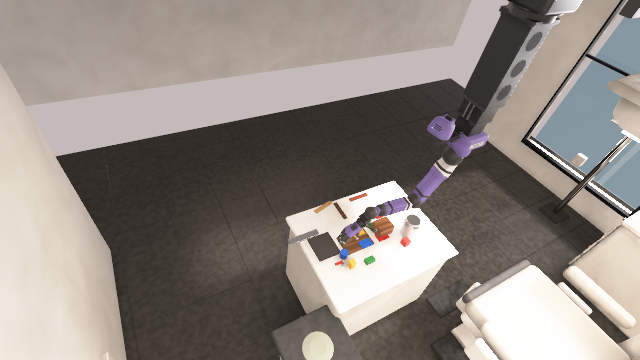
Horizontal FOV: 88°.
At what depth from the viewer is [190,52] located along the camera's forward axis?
4473 mm

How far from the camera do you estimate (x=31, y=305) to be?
1227 millimetres

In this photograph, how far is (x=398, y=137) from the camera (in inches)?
175.84

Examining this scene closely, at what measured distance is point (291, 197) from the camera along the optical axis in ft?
11.49

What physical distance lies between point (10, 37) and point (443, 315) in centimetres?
498.1

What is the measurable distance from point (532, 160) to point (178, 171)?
420.7 centimetres

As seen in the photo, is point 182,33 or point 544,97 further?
point 182,33

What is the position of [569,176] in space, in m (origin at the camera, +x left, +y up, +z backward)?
(-2.837, 0.040, -3.812)

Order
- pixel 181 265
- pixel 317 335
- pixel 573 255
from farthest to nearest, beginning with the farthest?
pixel 573 255
pixel 181 265
pixel 317 335

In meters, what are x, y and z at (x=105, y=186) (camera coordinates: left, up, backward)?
(2.112, -0.064, -3.301)

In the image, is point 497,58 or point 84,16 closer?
point 497,58

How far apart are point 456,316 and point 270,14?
4304 mm

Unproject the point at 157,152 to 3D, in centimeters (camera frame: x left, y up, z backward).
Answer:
(180.1, 30.5, -371.5)

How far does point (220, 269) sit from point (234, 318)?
446 millimetres

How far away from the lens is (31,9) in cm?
342.0

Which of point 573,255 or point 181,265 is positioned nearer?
point 181,265

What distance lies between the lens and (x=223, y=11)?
4.32m

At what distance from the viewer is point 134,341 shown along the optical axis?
238.1 centimetres

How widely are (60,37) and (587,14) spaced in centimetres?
551.4

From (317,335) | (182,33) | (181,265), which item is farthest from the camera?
(182,33)

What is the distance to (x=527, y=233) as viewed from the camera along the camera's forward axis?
3.56 m

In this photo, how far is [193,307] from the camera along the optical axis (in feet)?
8.52

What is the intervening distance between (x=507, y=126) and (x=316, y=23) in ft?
10.12
